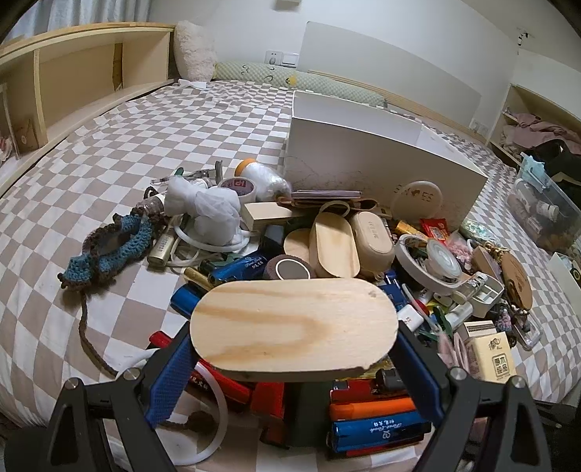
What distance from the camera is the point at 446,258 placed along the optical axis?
0.744 ft

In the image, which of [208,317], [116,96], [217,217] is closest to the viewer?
[208,317]

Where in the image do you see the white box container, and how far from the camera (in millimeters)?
[377, 165], 279 millimeters

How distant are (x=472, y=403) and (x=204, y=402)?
0.15m

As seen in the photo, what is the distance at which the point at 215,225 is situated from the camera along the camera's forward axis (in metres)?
0.20

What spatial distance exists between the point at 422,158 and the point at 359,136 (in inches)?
3.58

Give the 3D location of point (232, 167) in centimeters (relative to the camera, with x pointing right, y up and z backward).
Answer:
(-9.4, 11.3, -37.5)

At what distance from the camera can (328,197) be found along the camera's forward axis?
0.733 feet

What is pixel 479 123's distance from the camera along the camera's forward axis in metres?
1.16

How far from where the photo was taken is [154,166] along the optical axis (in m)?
0.33

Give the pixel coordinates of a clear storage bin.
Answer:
(546,207)

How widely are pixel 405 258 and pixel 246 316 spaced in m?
0.18

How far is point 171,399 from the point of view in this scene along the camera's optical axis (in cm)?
6.8

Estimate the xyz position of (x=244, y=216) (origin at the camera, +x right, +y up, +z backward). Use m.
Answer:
(-0.049, 0.021, -0.254)

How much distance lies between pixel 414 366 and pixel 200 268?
6.69 inches

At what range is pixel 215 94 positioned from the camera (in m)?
0.73

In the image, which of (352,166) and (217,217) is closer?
(217,217)

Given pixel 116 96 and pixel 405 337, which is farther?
pixel 116 96

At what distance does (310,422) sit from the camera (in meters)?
0.12

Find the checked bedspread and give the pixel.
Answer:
(78,153)

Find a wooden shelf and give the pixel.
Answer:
(59, 86)

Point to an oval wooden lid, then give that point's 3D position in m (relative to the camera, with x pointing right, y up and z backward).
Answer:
(292, 328), at (0.001, -0.037, -0.093)
